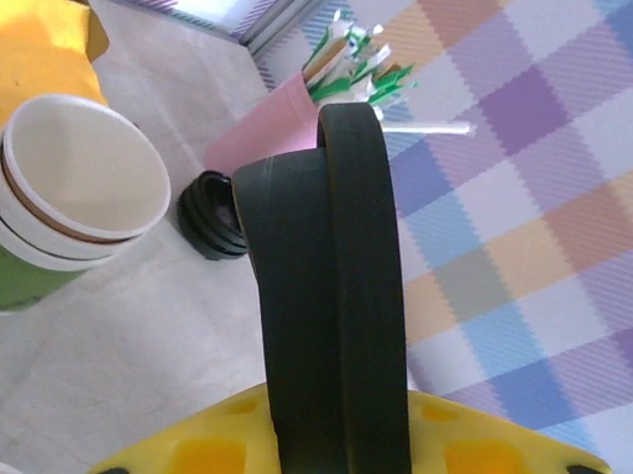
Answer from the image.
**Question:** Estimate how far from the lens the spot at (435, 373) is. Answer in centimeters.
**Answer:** Maybe 72.9 centimeters.

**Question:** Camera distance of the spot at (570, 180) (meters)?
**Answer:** The depth is 0.604 meters.

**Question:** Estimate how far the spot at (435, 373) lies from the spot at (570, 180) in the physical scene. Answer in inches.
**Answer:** ~13.3 inches

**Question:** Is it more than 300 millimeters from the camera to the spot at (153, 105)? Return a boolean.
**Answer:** True

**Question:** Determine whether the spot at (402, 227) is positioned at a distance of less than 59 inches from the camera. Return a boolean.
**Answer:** True

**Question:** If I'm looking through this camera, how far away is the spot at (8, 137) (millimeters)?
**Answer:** Looks like 231 millimeters.

